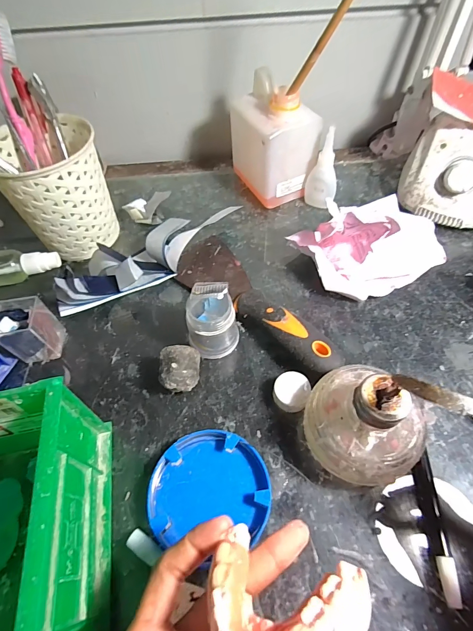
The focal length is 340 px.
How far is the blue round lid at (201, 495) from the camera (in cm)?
23.0
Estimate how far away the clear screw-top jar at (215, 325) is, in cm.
27.8
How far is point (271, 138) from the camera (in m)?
0.351
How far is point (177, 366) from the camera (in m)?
0.257
